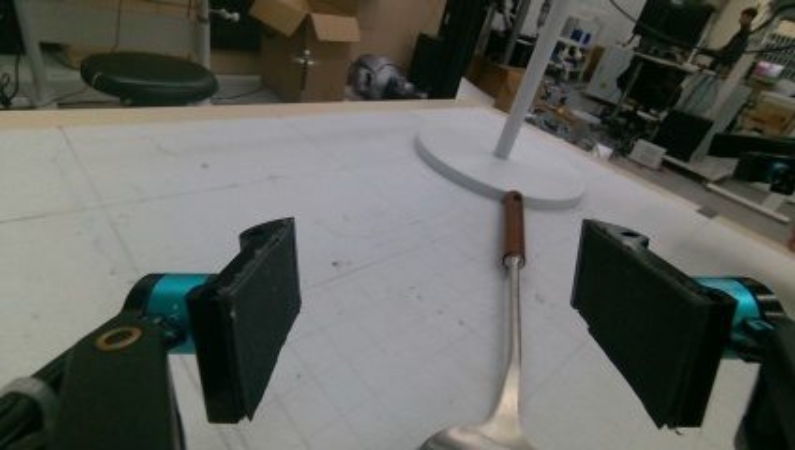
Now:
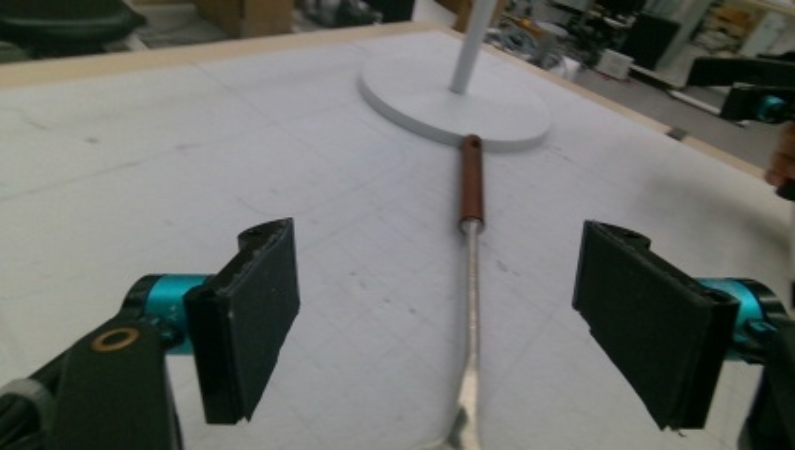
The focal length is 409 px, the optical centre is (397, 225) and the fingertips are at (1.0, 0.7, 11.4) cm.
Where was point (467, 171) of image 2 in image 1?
[510, 219]
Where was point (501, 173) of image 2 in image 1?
[540, 226]
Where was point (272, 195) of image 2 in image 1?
[344, 221]
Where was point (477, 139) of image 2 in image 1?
[518, 194]
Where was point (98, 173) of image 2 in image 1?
[209, 190]
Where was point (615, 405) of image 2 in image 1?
[643, 423]
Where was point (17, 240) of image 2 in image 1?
[150, 231]
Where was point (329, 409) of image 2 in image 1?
[391, 386]
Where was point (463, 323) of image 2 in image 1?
[506, 336]
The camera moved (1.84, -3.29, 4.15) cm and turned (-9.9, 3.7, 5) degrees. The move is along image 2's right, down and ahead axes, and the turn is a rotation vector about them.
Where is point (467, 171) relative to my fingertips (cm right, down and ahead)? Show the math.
Same point in image 1: (510, 219)
Lens distortion: small
With the camera's turn undone = (510, 219) rotated by (9.9, -3.7, -5) degrees = (480, 139)
Parallax in y = 139 - 171 = -32 px
Pixels from centre = 139 - 225 = -86 px
Depth = (focal length * move down - pixels from centre * move ahead) / parallax = (409 * (-3.29) - (-86) * 4.15) / (-32) = (-1345.61 - (-356.9)) / (-32) = -988.71 / (-32) = 30.9 cm
Right of the camera = (x - centre x) * depth / focal length = (467 - 397) * 30.9 / 409 = 5.3 cm
Down from the camera = (y - centre y) * depth / focal length = (171 - 225) * 30.9 / 409 = -4.1 cm
From the fingertips = (right, down, depth) - fingertips = (5.3, -4.1, 30.9) - (1.0, 0.7, 11.4) = (4.3, -4.8, 19.5) cm
Would the fingertips close on that exact spot? no
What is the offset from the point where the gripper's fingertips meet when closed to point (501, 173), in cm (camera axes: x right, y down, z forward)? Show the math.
Same point in image 1: (540, 226)
Lens distortion: small
With the camera's turn undone = (540, 226) rotated by (9.9, -3.7, -5) degrees = (510, 144)
Parallax in y = 144 - 173 = -29 px
Pixels from centre = 144 - 225 = -81 px
Depth = (focal length * move down - pixels from centre * move ahead) / parallax = (409 * (-3.29) - (-81) * 4.15) / (-29) = (-1345.61 - (-336.15)) / (-29) = -1009.46 / (-29) = 34.8 cm
Right of the camera = (x - centre x) * depth / focal length = (501 - 397) * 34.8 / 409 = 8.8 cm
Down from the camera = (y - centre y) * depth / focal length = (173 - 225) * 34.8 / 409 = -4.4 cm
From the fingertips = (right, down, depth) - fingertips = (8.8, -4.4, 34.8) - (1.0, 0.7, 11.4) = (7.8, -5.1, 23.4) cm
Would the fingertips close on that exact spot? no
